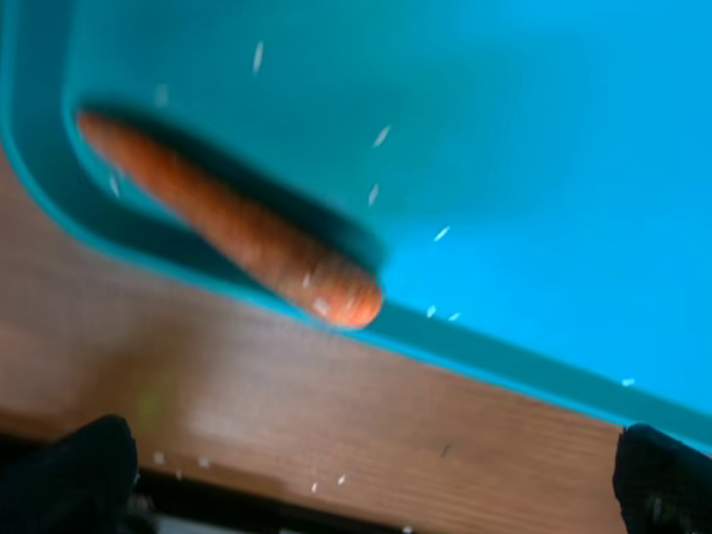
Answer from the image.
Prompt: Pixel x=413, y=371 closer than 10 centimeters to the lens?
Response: No.

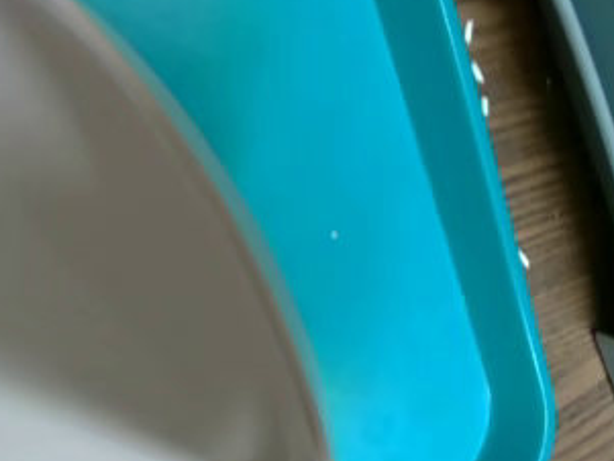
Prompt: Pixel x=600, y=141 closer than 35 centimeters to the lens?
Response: Yes.

